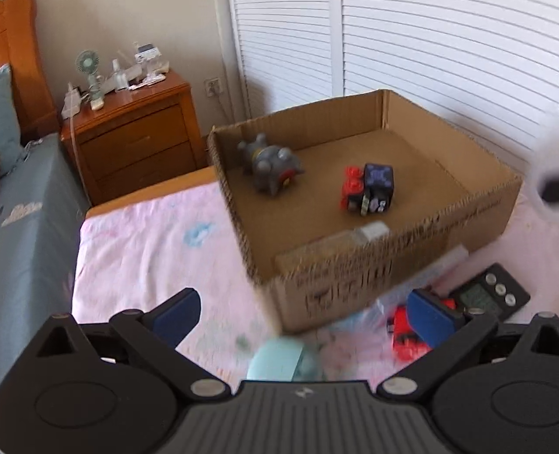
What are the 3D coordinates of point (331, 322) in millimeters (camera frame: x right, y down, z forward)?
(40, 76, 249)

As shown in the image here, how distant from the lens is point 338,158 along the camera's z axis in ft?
1.31

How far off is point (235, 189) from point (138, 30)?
1.19 meters

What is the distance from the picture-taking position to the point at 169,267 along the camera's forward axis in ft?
1.04

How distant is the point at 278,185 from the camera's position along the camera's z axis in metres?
0.35

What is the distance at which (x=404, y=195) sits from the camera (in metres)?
0.33

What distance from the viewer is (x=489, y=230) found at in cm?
25.8

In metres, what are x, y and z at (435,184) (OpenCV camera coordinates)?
(0.174, -0.046, 0.333)

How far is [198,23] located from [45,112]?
0.76 metres

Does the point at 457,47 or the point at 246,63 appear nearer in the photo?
the point at 457,47

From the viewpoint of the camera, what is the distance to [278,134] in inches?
15.81

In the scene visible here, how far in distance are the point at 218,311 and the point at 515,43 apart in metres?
0.56

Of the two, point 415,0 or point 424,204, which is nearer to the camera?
point 424,204

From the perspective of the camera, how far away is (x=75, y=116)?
0.95 metres

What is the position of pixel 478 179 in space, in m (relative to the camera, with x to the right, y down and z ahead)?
(0.206, -0.049, 0.291)

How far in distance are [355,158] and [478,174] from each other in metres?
0.16

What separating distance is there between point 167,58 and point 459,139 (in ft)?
4.39

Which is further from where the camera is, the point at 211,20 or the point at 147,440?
the point at 211,20

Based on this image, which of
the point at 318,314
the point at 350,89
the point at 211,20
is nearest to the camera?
the point at 318,314

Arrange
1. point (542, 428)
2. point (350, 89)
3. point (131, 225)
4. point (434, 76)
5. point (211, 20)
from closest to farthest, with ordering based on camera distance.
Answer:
point (542, 428)
point (131, 225)
point (434, 76)
point (350, 89)
point (211, 20)

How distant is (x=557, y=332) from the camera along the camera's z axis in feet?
0.20

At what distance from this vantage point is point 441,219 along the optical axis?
0.21m
